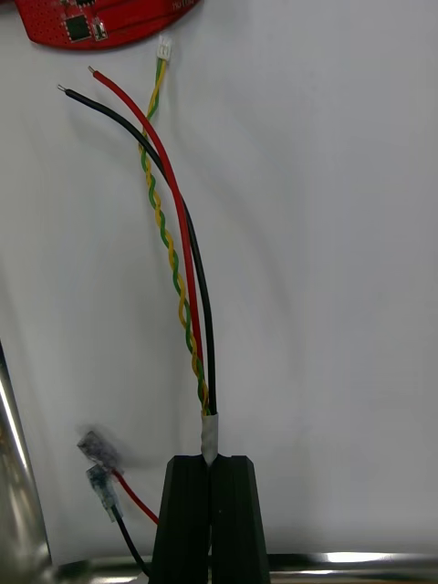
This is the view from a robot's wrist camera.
Operator: Quick check: how far is the surface at (35, 523) from the surface at (277, 147)? [metres] No need to be exact.
Robot: The Euclidean distance from the surface at (35, 523) to the surface at (277, 147) measures 0.18 meters.
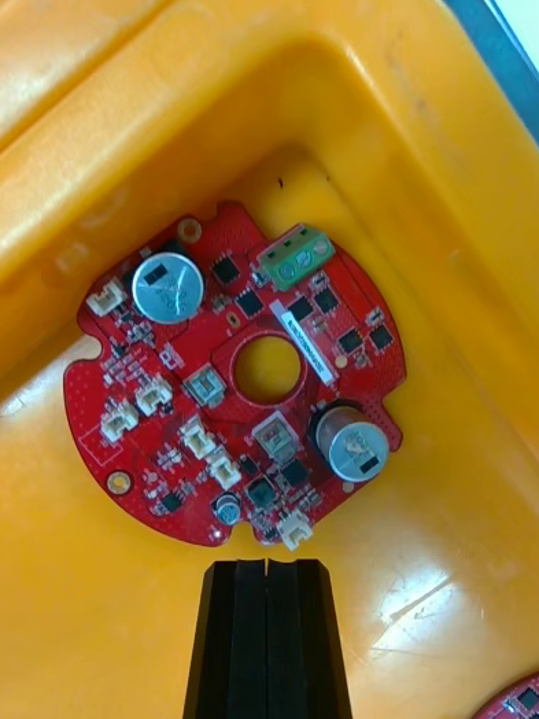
Operator: Quick check: how far is the red circuit board at (242, 371) from the surface at (387, 295)? [metres] No need to be exact.
Robot: The Euclidean distance from the red circuit board at (242, 371) to the surface at (387, 295) measures 0.05 meters.
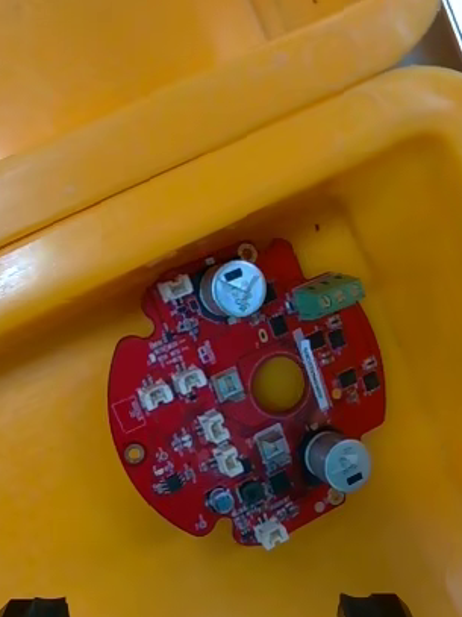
Operator: Quick check: how far is the surface at (135, 367) from the circuit board at (244, 387)? [metres] No need to be exact.
Robot: The Euclidean distance from the surface at (135, 367) to the circuit board at (244, 387) measures 0.04 meters.
